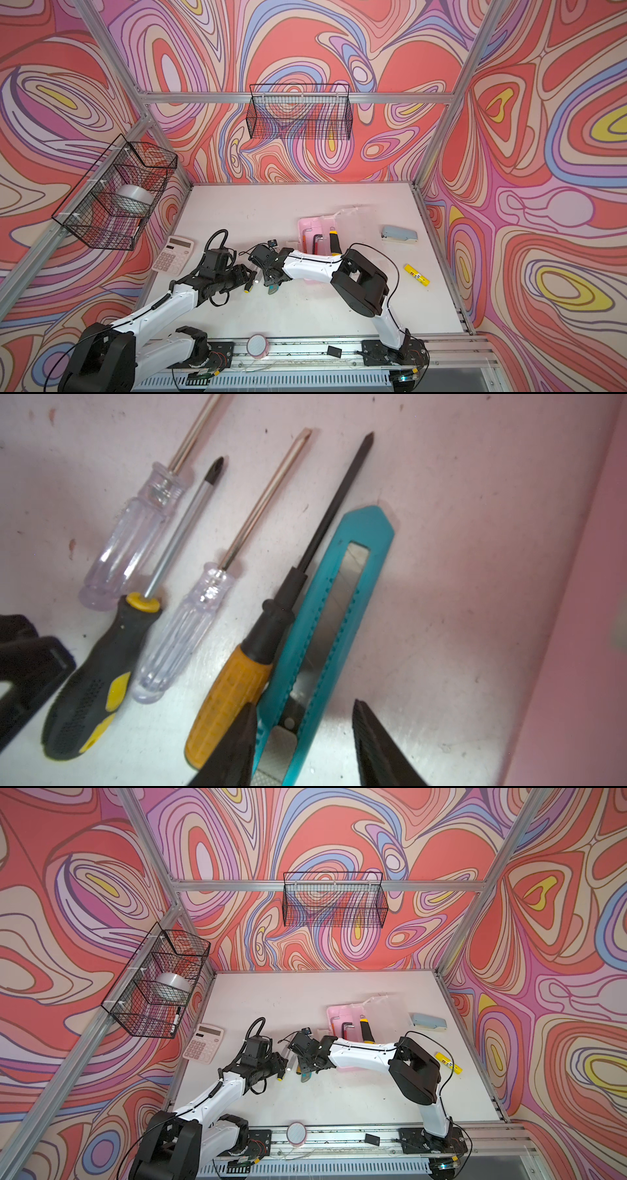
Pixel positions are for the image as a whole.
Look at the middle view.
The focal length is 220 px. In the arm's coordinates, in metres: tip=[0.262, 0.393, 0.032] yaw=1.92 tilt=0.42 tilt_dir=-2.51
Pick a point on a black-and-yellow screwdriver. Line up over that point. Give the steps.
Black-and-yellow screwdriver: at (98, 676)
Spot straight below the gripper: (301, 702)
Offset right in the picture ≈ -0.096 m
Offset up in the picture ≈ 0.011 m
Picture right, in the arm's axes = (cos(yaw), sin(yaw)) = (cos(1.92), sin(1.92)) = (-0.342, 0.940)
Picture up, in the arm's axes = (-sin(yaw), cos(yaw)) = (-0.940, -0.342)
Move = offset right * picture right + offset up * picture up = -0.096 * (-0.342, 0.940) + 0.011 * (-0.940, -0.342) = (0.022, -0.094) m
New position = tip + move = (0.262, 0.393) + (0.022, -0.094) = (0.284, 0.299) m
Distance to move = sqrt(0.022^2 + (-0.094)^2) = 0.097 m
Already lined up (within 0.02 m)? 0.097 >= 0.02, so no
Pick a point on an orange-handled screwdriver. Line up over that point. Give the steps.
Orange-handled screwdriver: at (230, 692)
Spot straight below the gripper: (301, 702)
Offset right in the picture ≈ -0.030 m
Offset up in the picture ≈ 0.008 m
Picture right, in the arm's axes = (cos(yaw), sin(yaw)) = (cos(1.92), sin(1.92)) = (-0.342, 0.940)
Picture up, in the arm's axes = (-sin(yaw), cos(yaw)) = (-0.940, -0.342)
Move = offset right * picture right + offset up * picture up = -0.030 * (-0.342, 0.940) + 0.008 * (-0.940, -0.342) = (0.003, -0.031) m
New position = tip + move = (0.262, 0.393) + (0.003, -0.031) = (0.265, 0.362) m
Distance to move = sqrt(0.003^2 + (-0.031)^2) = 0.031 m
Already lined up (within 0.02 m)? 0.031 >= 0.02, so no
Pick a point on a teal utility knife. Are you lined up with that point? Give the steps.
Teal utility knife: at (339, 604)
Spot straight below the gripper: (301, 702)
Offset right in the picture ≈ 0.018 m
Offset up in the picture ≈ 0.043 m
Picture right, in the arm's axes = (cos(yaw), sin(yaw)) = (cos(1.92), sin(1.92)) = (-0.342, 0.940)
Picture up, in the arm's axes = (-sin(yaw), cos(yaw)) = (-0.940, -0.342)
Move = offset right * picture right + offset up * picture up = 0.018 * (-0.342, 0.940) + 0.043 * (-0.940, -0.342) = (-0.047, 0.002) m
New position = tip + move = (0.262, 0.393) + (-0.047, 0.002) = (0.215, 0.395) m
Distance to move = sqrt((-0.047)^2 + 0.002^2) = 0.047 m
Lined up (within 0.02 m)? 0.047 >= 0.02, so no
